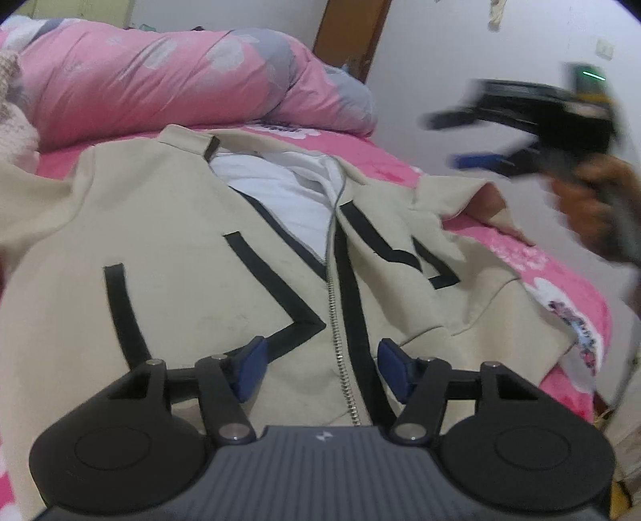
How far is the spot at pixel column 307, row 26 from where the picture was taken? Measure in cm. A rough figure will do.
204 cm.
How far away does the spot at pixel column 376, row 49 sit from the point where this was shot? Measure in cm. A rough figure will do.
158 cm.
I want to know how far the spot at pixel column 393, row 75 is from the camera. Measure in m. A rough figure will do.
1.52 m.
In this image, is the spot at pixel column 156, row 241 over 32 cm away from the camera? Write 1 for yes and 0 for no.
0
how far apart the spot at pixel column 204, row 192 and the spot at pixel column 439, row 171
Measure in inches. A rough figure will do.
55 in.
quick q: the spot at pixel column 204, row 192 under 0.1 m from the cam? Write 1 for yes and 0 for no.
0
